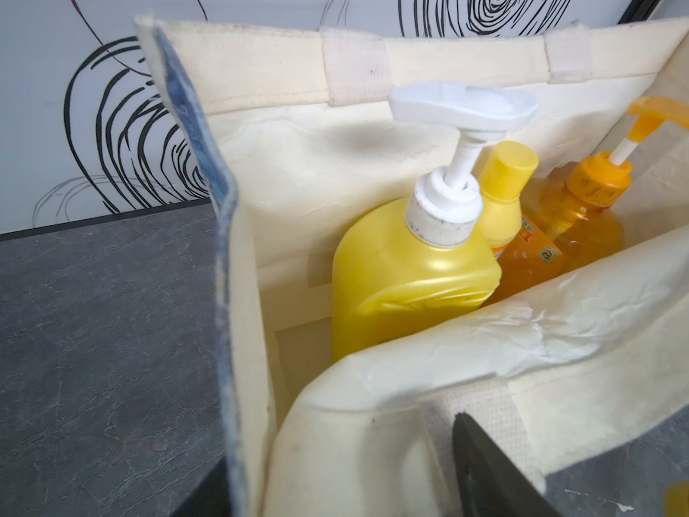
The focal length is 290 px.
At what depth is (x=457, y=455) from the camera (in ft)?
0.287

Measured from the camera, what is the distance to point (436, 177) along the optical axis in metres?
0.133

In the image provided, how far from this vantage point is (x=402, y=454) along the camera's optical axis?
3.52 inches

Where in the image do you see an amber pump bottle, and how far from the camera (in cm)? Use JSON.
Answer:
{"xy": [577, 210], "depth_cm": 21.4}

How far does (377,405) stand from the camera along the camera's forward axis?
9.8cm

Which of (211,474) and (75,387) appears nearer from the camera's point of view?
(211,474)

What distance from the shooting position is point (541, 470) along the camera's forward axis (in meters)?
0.094

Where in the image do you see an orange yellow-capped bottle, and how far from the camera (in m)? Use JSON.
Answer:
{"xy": [506, 178], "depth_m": 0.171}

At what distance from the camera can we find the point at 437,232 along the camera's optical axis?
0.137 m

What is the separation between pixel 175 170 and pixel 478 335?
1.608ft

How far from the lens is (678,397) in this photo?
0.356 ft

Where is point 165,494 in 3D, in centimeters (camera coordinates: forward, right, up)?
(26.2, -15.7, -19.4)

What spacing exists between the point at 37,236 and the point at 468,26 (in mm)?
680

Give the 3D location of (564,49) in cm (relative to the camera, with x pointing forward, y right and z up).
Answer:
(18.6, 14.8, 13.1)

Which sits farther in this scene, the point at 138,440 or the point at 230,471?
the point at 138,440

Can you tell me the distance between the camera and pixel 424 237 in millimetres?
142

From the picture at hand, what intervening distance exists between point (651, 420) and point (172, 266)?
0.453 m

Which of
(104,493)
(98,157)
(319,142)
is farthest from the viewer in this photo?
(98,157)

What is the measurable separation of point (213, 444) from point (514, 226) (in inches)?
12.61

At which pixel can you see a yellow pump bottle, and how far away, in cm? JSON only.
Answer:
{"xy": [408, 273], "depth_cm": 14.9}
